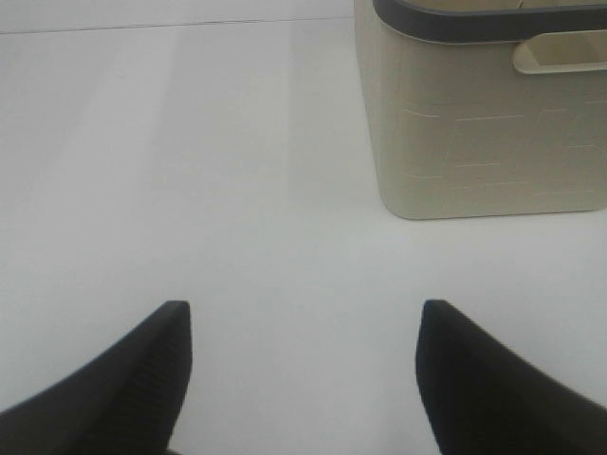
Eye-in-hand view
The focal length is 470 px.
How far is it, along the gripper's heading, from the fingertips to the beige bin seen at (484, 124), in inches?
9.7
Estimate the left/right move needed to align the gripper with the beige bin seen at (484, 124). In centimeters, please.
13.8 to the right
